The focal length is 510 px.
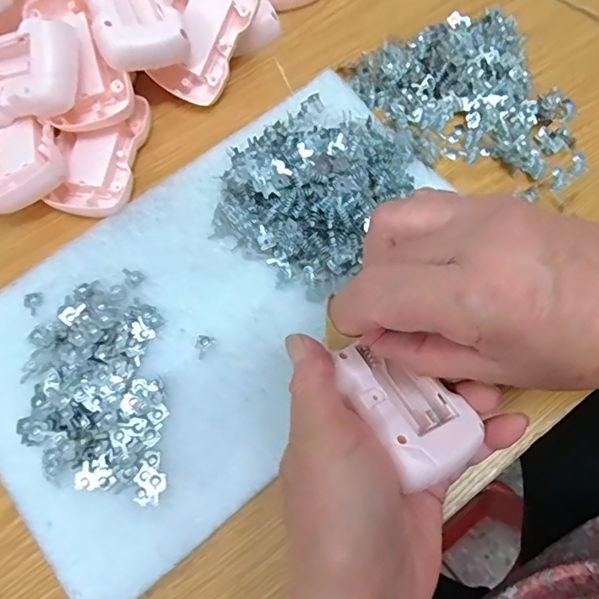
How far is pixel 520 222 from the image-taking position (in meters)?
0.176

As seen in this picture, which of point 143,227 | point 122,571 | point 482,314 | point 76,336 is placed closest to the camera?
point 482,314

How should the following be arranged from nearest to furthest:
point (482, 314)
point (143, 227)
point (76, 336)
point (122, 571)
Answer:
point (482, 314) → point (122, 571) → point (76, 336) → point (143, 227)

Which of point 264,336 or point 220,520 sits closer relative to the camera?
point 220,520

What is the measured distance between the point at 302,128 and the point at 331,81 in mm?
53

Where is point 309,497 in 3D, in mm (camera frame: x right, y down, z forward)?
(4, 77, 193)

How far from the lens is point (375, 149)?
0.315 meters

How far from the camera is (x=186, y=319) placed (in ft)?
0.981

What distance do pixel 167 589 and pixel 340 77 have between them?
1.100 feet

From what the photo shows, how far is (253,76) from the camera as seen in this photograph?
37.4 centimetres

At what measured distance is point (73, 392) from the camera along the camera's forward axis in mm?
284

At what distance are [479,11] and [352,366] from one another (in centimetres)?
31.4

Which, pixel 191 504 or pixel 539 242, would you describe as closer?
pixel 539 242

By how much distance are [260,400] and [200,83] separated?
0.737ft

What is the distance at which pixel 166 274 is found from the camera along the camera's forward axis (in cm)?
31.1

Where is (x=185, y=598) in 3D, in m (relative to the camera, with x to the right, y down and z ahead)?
(-0.057, 0.149, 0.254)

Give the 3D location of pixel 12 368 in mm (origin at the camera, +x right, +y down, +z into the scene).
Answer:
(-159, 39, 295)

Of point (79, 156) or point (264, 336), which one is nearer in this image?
point (264, 336)

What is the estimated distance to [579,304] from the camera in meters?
0.170

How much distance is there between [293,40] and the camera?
388 millimetres

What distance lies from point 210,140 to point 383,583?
289 millimetres

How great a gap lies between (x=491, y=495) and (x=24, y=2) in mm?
832

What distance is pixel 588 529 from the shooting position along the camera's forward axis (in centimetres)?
33.3
